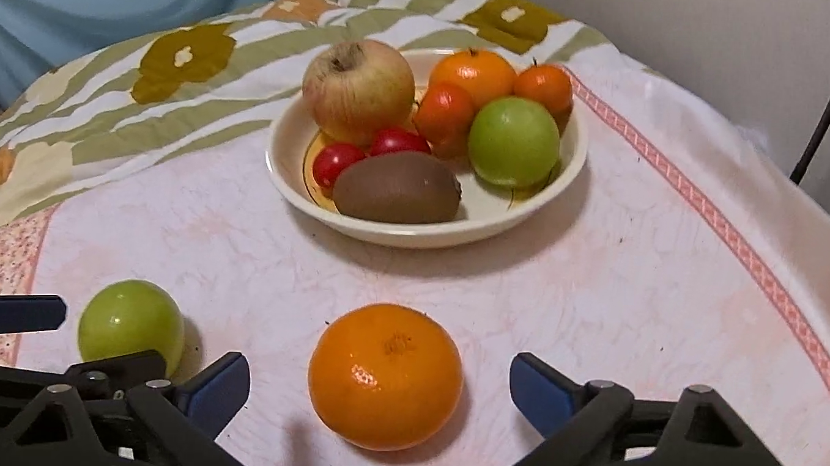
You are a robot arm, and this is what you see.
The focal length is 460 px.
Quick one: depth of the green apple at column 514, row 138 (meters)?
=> 0.230 m.
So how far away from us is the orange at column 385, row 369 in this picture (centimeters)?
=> 15.6 cm.
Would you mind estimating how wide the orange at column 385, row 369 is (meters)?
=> 0.058 m.
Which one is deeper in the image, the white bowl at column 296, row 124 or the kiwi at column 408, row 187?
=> The white bowl.
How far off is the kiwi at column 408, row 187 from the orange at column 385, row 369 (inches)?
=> 3.9 in.
